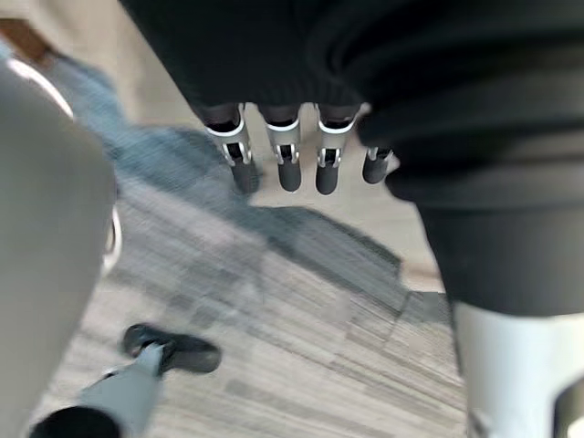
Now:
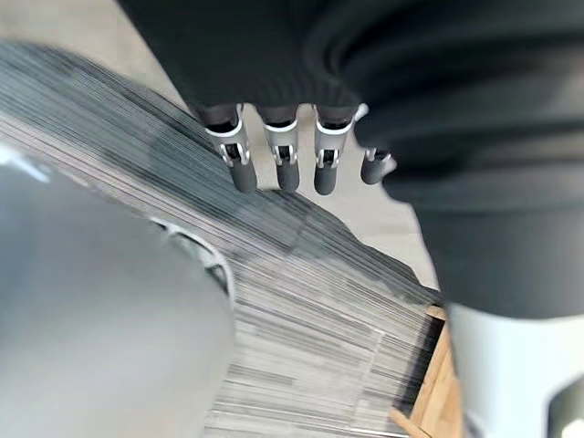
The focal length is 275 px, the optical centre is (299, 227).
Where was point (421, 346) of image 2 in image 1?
hidden
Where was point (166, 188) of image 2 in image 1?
[307, 269]
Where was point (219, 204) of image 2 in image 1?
[344, 281]
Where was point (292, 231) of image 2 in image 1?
[402, 302]
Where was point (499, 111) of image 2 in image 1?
on the gripper
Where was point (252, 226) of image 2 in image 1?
[369, 299]
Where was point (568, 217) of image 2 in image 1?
on the gripper
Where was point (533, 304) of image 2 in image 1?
on the gripper
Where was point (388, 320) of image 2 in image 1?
hidden
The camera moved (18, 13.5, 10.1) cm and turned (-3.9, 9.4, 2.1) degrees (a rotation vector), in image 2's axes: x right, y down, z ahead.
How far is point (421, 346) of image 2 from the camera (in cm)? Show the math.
Same point in image 1: hidden, so can't triangulate
Depth ≈ 103.2 cm
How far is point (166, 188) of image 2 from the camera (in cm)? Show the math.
Same point in image 1: (307, 269)
Lens distortion: small
Without the rotation = (307, 269) rotated by (3.9, -9.4, -2.1) degrees = (263, 251)
Disparity in x = 263 - 166 = 97 px
Pixels from centre = 263 - 299 = -36 px
Depth = (focal length × move right - pixels from centre × move ahead) / disparity = (275 × 18 - (-36) × 10.1) / 97 = (4950 - (-363.6)) / 97 = 5313.6 / 97 = 54.8 cm
